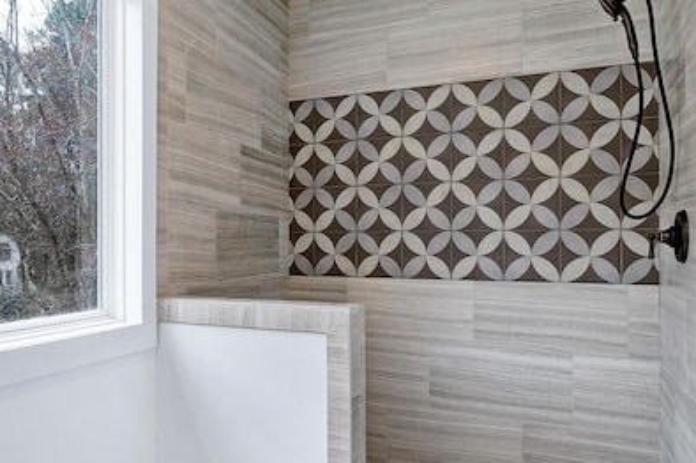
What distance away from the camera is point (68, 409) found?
161 cm

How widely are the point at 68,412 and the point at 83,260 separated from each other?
1.62ft

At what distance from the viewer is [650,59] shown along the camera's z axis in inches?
98.9

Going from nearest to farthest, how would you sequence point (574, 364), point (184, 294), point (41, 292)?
point (41, 292)
point (184, 294)
point (574, 364)

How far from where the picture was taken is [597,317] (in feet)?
8.36

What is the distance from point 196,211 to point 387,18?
1367 millimetres

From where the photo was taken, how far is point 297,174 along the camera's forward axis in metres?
3.00

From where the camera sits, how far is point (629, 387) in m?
2.49

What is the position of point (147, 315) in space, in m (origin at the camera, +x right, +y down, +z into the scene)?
(-0.68, 0.28, 1.91)

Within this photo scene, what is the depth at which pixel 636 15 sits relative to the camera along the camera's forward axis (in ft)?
8.34

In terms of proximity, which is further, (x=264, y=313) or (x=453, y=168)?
(x=453, y=168)

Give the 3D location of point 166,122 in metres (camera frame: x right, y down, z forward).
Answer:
(-0.65, -0.39, 2.05)

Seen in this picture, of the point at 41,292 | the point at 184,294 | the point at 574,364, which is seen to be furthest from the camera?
the point at 574,364

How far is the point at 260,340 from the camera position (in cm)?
182

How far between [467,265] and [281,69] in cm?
133

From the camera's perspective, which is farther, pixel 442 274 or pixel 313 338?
pixel 442 274

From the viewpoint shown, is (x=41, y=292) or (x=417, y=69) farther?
(x=417, y=69)

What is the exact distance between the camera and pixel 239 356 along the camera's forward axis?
185 cm

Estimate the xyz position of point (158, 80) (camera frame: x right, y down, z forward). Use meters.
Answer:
(-0.67, -0.53, 2.01)

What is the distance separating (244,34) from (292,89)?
0.48 metres

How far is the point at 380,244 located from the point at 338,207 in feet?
0.94

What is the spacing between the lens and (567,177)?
2.61 m

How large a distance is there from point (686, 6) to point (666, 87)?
1.29 ft
